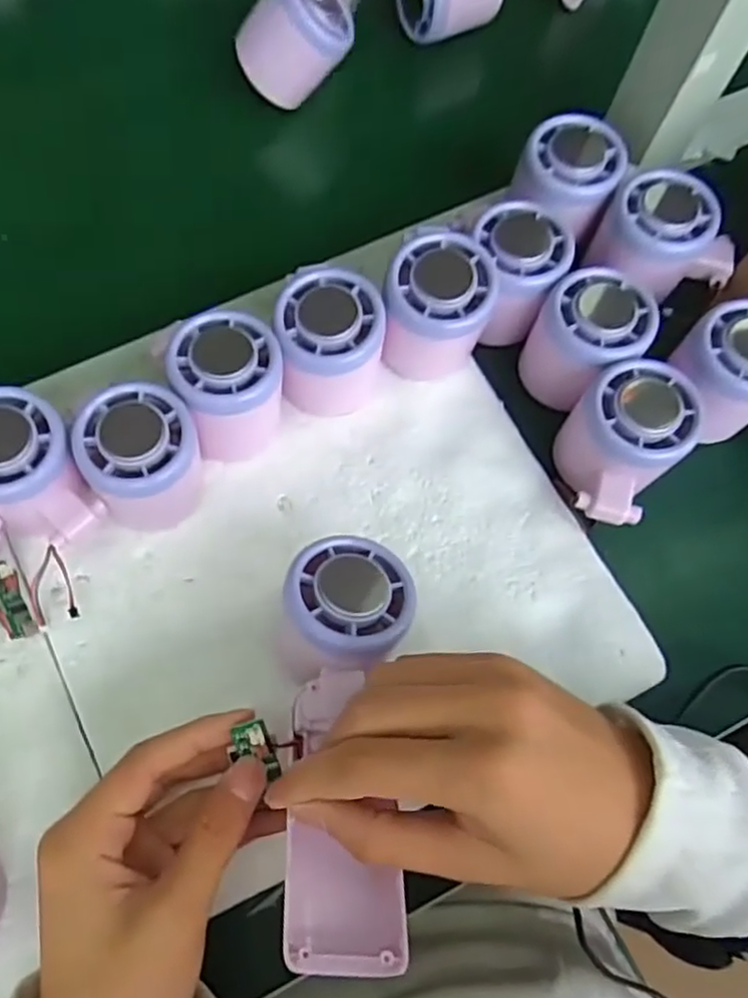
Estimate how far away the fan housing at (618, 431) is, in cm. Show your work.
Opposite edges: (677, 371), (574, 506)
Physical size ~ 8.6 cm
Size in pixels = sqrt((677 - 574)**2 + (506 - 371)**2) = 170 px
Focal length ~ 690 px
Depth = focal length * physical size / size in pixels = 690 * 8.6 / 170 = 34.9 cm
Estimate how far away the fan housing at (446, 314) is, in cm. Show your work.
Opposite edges: (437, 230), (437, 379)
Physical size ~ 7.9 cm
Size in pixels = 379 - 230 = 149 px
Depth = focal length * physical size / size in pixels = 690 * 7.9 / 149 = 36.6 cm
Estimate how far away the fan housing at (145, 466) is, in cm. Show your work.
Opposite edges: (136, 382), (137, 531)
Physical size ~ 7.3 cm
Size in pixels = sqrt((137 - 136)**2 + (531 - 382)**2) = 149 px
Depth = focal length * physical size / size in pixels = 690 * 7.3 / 149 = 33.8 cm
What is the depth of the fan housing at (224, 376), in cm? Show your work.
Opposite edges: (224, 310), (224, 462)
Physical size ~ 7.8 cm
Size in pixels = 462 - 310 = 152 px
Depth = focal length * physical size / size in pixels = 690 * 7.8 / 152 = 35.4 cm
